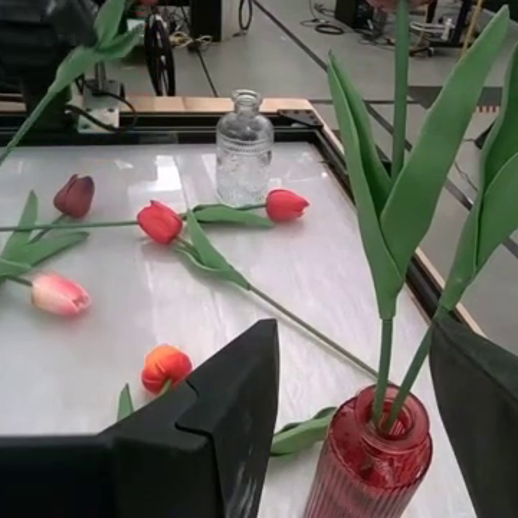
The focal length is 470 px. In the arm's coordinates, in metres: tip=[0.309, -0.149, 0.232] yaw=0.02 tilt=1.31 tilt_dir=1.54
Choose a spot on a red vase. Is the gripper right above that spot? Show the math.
Red vase: pixel (370, 459)
Going straight down, the gripper lands: below the image
Offset right in the image ≈ 0.034 m
Offset up in the image ≈ 0.039 m
Image right, in the arm's axes = (cos(yaw), sin(yaw)) = (cos(0.02), sin(0.02)) = (1.000, 0.020)
Image up, in the arm's axes = (-sin(yaw), cos(yaw)) = (-0.020, 1.000)
Move = offset right * image right + offset up * image up = 0.034 * (1.000, 0.020) + 0.039 * (-0.020, 1.000) = (0.033, 0.040) m
Goal = tip + move = (0.309, -0.149) + (0.033, 0.040) = (0.342, -0.109) m
Length of the move = sqrt(0.033^2 + 0.040^2) = 0.052 m
Lined up (within 0.02 m)? 0.052 >= 0.02, so no
